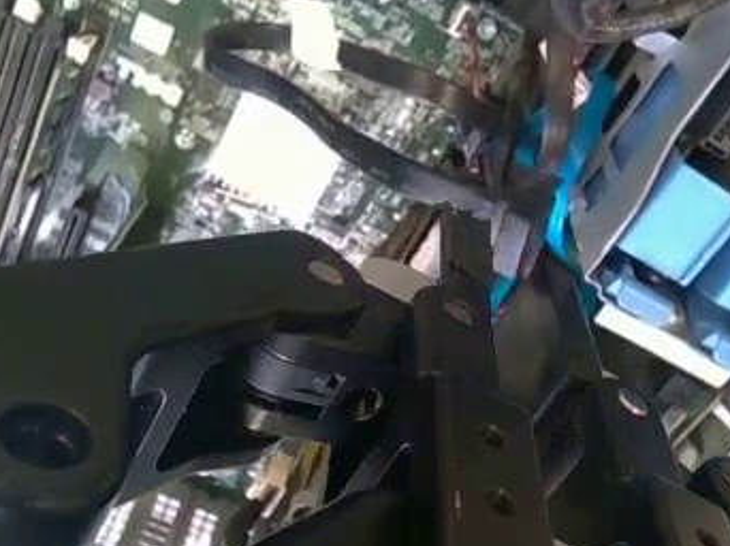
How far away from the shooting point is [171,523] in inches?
16.76

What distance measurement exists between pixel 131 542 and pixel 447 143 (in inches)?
9.65

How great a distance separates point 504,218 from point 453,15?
17.3 cm

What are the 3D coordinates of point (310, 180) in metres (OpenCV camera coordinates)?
(-0.021, -0.037, 0.346)

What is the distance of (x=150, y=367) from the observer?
0.283 feet

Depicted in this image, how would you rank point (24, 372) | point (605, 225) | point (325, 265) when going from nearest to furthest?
point (24, 372) < point (325, 265) < point (605, 225)

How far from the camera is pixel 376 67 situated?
0.719 ft

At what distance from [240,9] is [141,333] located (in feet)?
0.853

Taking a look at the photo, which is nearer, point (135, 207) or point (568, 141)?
point (568, 141)

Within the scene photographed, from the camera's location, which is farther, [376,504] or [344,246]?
[344,246]

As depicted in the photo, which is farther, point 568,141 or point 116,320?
point 568,141

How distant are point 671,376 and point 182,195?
213 millimetres

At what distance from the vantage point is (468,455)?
85mm

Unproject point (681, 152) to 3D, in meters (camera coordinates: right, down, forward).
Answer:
(0.077, -0.030, 0.200)

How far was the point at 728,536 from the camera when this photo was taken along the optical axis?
88mm

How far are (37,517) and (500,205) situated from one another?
117mm

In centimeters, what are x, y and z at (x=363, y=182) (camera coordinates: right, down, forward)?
(0.0, -3.7, 35.0)

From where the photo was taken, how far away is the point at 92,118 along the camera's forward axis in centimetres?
35.0

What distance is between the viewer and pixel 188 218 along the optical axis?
1.203 feet

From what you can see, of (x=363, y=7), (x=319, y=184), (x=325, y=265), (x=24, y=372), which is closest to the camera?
(x=24, y=372)

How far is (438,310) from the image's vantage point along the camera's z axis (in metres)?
0.115

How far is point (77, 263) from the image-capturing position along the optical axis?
0.092 m

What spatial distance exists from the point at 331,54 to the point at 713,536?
0.551ft
